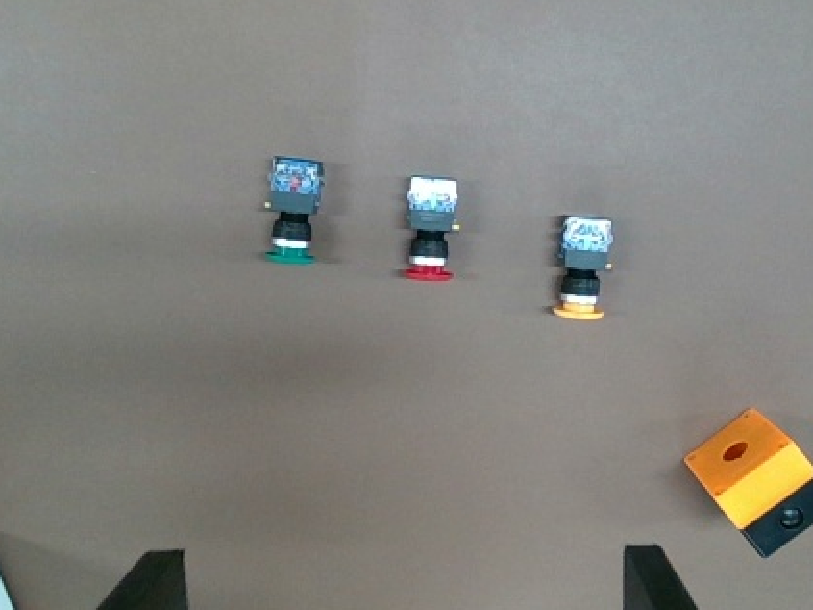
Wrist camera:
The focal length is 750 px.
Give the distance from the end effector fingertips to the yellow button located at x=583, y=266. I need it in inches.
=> 16.4
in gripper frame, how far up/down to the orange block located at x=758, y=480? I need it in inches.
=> 4.8 down
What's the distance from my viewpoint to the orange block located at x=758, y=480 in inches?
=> 21.2
